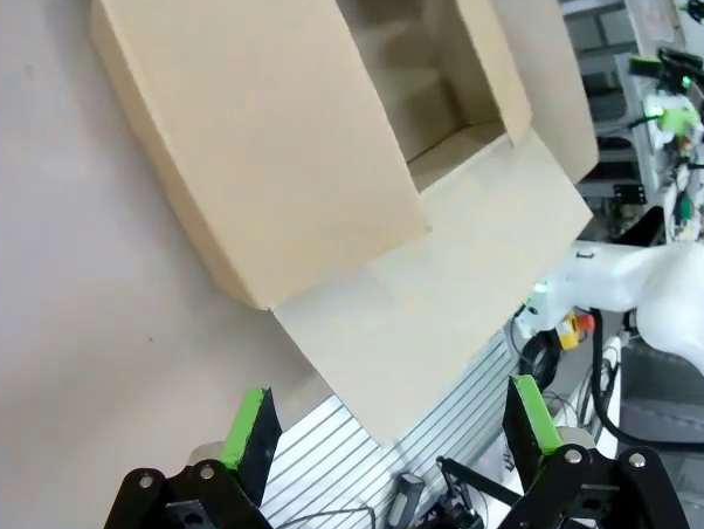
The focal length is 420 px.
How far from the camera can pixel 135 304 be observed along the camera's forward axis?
321 mm

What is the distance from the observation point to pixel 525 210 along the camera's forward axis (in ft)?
1.286

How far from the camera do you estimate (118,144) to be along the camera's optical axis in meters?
0.298

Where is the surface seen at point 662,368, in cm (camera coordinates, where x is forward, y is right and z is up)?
(292.0, 269.9, -90.2)

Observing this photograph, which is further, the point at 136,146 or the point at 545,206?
the point at 545,206

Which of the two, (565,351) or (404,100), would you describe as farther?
(565,351)

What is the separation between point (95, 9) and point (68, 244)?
0.179 m

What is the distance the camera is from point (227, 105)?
0.744ft

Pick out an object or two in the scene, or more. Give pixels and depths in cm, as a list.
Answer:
- box (275, 153): 24.0 cm

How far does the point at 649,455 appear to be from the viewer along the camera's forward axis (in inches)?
3.08

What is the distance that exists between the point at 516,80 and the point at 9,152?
46.7 cm

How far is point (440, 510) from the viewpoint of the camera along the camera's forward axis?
748 millimetres

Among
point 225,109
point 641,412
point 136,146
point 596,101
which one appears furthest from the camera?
point 641,412

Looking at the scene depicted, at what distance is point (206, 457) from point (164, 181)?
246mm

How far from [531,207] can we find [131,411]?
42.3cm

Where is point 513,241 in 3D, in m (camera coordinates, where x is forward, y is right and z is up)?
(0.377, 0.151, 0.021)

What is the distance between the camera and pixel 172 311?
13.41 inches

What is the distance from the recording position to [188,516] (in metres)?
0.090
